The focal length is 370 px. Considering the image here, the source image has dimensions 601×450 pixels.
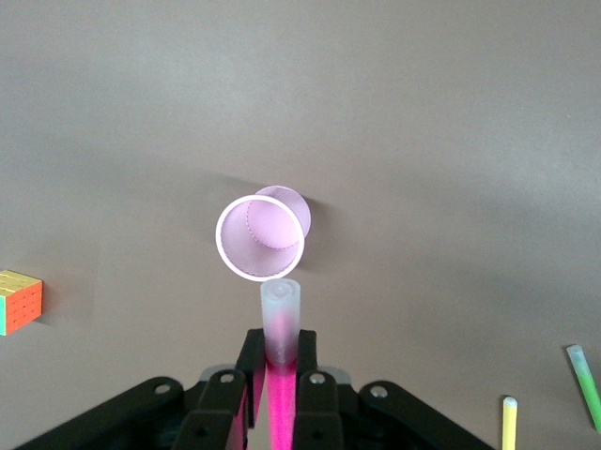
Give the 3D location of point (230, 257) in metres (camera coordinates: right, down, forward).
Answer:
(-0.076, 0.030, 0.382)

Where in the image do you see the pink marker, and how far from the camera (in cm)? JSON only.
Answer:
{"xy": [280, 323], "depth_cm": 14.5}

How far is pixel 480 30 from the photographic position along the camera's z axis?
373 mm

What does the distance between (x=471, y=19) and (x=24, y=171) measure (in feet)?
1.893

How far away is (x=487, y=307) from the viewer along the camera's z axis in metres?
0.449

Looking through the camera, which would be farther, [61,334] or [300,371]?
[61,334]

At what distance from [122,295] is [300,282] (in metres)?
0.258

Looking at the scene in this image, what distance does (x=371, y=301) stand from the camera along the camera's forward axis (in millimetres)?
467

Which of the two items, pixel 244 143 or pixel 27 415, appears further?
pixel 27 415

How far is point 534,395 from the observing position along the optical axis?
471mm

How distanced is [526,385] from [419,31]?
1.492ft

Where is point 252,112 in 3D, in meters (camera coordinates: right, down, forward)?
(-0.060, -0.137, 0.426)

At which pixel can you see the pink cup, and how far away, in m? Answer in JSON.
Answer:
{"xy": [226, 254], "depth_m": 0.377}

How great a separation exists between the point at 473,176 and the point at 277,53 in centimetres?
26.1

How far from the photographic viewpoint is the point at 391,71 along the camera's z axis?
1.295 feet

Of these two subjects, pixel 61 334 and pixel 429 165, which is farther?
pixel 61 334

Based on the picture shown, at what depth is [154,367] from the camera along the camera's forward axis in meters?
0.541

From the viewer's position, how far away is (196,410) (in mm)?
96

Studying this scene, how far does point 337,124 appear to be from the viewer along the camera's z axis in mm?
417
